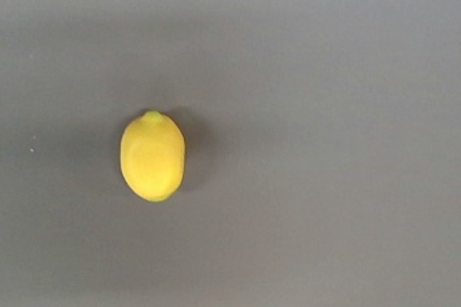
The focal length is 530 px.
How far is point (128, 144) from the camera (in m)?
0.512
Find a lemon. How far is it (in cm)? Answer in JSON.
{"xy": [154, 156], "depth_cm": 50.7}
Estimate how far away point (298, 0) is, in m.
0.513
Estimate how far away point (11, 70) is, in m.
0.525
